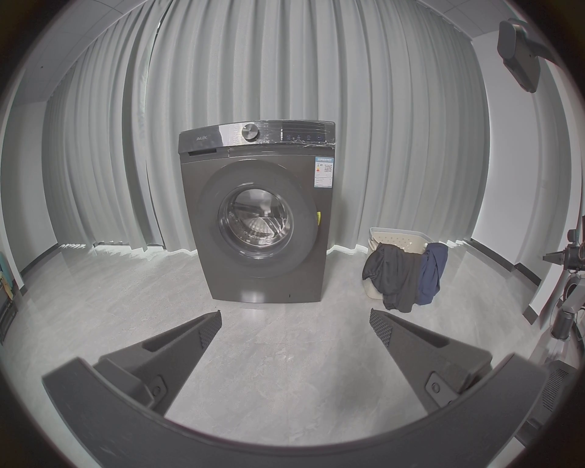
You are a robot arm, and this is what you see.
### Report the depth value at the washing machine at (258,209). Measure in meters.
0.621 m

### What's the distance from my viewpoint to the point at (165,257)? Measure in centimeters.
119.1 cm

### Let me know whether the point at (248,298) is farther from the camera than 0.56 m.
yes

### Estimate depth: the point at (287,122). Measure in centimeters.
47.5 cm

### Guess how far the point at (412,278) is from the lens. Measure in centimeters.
65.9 cm

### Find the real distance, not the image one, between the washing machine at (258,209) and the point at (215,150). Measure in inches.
10.9 in

